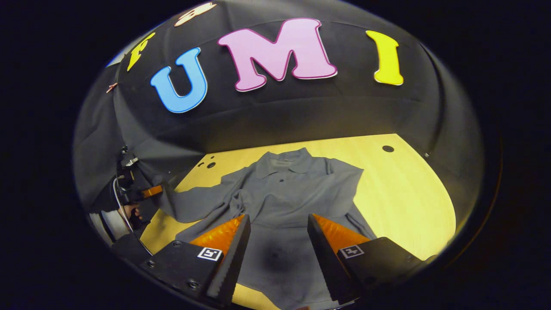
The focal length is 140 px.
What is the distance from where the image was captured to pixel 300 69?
358 millimetres

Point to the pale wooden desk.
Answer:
[404,185]

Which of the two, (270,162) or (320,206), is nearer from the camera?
(320,206)

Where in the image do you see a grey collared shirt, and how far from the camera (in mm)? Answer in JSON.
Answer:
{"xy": [297, 189], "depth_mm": 397}

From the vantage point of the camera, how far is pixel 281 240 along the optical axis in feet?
0.858

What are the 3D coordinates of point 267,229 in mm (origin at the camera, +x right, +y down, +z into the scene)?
(-21, 195, 294)

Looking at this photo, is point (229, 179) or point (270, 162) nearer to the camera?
point (229, 179)

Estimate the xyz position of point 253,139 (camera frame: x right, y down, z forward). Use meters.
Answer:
(-0.106, -0.101, 0.644)

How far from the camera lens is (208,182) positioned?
543 millimetres

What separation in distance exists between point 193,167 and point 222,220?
0.546 metres

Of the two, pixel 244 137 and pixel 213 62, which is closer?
pixel 213 62

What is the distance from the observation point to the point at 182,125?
1.840 ft

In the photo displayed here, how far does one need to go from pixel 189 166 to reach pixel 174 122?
0.312 meters

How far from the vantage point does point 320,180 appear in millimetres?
399

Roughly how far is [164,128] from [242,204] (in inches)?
25.46

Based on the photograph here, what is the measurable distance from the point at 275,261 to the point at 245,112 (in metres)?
0.564

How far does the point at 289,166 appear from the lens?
50.7 centimetres

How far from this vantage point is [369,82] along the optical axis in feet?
1.143

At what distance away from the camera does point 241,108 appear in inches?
19.82
